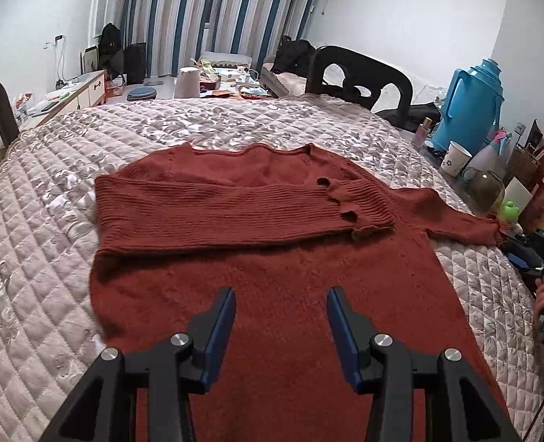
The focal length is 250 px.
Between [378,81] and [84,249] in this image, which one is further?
[378,81]

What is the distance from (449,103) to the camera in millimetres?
498

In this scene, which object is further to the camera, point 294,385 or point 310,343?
point 310,343

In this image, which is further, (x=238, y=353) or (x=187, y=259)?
(x=187, y=259)

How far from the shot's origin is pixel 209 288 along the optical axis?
16.7 centimetres

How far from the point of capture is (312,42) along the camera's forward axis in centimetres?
322.4

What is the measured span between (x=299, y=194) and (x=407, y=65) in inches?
99.58

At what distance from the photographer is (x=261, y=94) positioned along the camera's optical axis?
4.863 feet

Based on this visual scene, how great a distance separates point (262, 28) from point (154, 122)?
13.404 ft

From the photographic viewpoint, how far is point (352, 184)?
0.282 m

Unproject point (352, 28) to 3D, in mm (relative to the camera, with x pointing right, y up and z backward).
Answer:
(1033, 2564, -2367)

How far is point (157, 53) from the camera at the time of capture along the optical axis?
9.666 ft

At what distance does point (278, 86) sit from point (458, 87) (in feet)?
7.827

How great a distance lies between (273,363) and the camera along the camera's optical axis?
13.8cm

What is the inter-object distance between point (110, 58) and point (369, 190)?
148.47 inches

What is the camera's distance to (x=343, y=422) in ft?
0.368

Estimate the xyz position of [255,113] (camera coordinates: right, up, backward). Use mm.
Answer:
(-33, 209, -443)

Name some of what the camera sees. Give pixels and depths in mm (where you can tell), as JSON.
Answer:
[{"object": "blue flask", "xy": [469, 109], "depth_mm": 463}, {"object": "red sweater", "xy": [267, 272], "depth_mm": 187}, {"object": "paper cup", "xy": [457, 158], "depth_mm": 474}, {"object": "quilted cover", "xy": [35, 232]}, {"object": "glass jar", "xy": [483, 187]}]
